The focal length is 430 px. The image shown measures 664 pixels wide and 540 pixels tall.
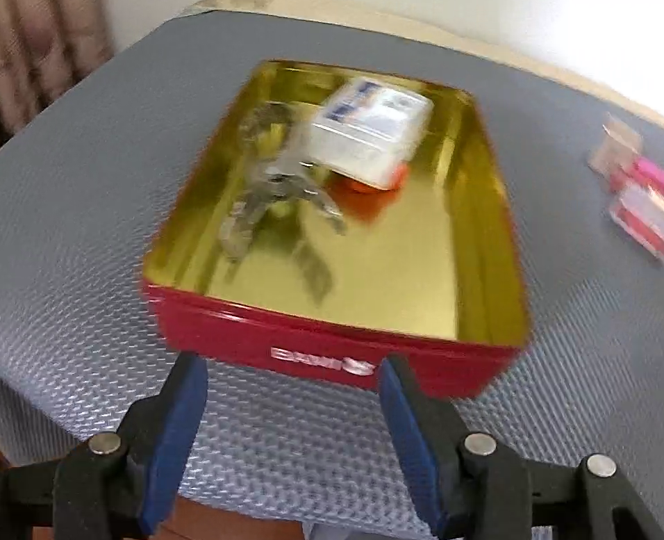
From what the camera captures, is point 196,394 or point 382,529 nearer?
point 196,394

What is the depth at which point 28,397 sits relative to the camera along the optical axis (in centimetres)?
20.0

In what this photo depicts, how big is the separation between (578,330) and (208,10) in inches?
23.56

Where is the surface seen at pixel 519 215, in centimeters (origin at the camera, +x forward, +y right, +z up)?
(31.3, 14.9, 4.1)

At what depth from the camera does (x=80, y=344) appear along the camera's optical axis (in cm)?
21.8

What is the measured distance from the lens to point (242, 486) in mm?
183

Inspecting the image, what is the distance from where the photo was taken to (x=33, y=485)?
63 mm

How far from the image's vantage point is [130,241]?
267 mm

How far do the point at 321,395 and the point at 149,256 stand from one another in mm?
111

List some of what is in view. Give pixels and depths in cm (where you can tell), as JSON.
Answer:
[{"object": "metal clamp", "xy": [271, 199], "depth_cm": 26.7}, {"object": "clear plastic box", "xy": [367, 136]}, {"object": "red tin", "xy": [334, 357], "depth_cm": 19.6}]

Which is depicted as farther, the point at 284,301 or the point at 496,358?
the point at 284,301

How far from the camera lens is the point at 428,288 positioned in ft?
0.873

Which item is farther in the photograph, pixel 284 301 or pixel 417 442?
pixel 284 301

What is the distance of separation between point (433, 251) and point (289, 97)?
17.8 centimetres

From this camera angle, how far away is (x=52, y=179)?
299 mm

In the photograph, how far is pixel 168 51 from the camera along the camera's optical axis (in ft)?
1.430

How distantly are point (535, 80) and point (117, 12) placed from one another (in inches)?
29.00

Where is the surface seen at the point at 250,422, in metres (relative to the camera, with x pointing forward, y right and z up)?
(0.203, -0.040, -0.078)
